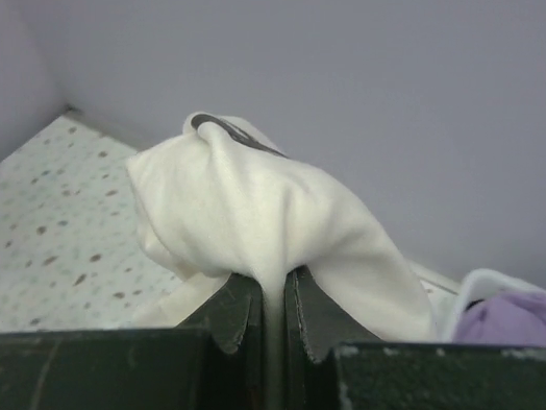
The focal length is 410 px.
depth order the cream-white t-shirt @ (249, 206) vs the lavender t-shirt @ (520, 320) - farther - the lavender t-shirt
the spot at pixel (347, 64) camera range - 50.9 centimetres
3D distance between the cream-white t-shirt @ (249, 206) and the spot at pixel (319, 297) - 3.7 centimetres
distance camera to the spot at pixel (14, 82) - 85.6 centimetres
